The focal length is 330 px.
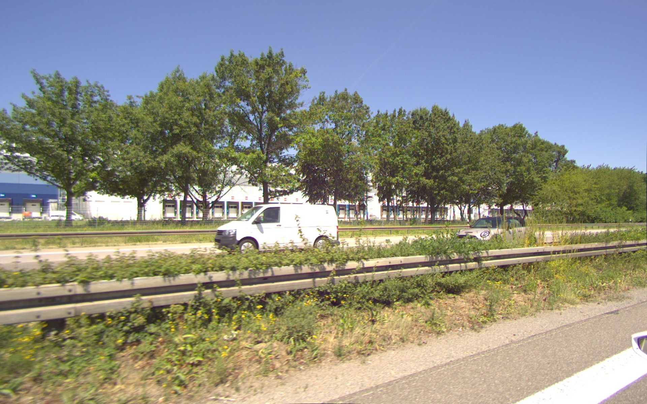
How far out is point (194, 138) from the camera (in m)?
32.7

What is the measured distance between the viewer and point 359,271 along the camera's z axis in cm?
460

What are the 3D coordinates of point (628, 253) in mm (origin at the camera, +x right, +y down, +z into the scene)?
(8355, 1306, 9158)

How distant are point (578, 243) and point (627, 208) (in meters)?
74.5

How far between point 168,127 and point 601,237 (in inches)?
1374

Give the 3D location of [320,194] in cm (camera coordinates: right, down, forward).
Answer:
(-86, -155, 5198)

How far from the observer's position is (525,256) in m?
6.77

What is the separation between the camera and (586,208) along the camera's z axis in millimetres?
56097

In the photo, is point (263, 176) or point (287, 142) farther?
point (287, 142)

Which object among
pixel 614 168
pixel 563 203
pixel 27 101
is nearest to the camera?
pixel 27 101

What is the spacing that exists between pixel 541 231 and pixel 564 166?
64.2 m

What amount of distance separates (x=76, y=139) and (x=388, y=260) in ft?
112

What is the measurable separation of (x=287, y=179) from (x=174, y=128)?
12802mm

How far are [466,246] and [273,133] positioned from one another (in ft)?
126

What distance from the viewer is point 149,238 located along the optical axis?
2188 cm

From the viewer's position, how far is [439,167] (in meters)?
53.3

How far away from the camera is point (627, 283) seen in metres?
6.86

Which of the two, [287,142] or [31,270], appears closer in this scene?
[31,270]

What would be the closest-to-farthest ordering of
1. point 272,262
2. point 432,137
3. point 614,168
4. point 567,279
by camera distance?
point 272,262 < point 567,279 < point 432,137 < point 614,168

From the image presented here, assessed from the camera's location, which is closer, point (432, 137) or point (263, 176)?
point (263, 176)

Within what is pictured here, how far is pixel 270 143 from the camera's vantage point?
131 ft

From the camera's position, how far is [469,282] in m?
5.82

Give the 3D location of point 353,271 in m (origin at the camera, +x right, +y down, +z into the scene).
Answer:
(0.38, 0.88, 4.58)
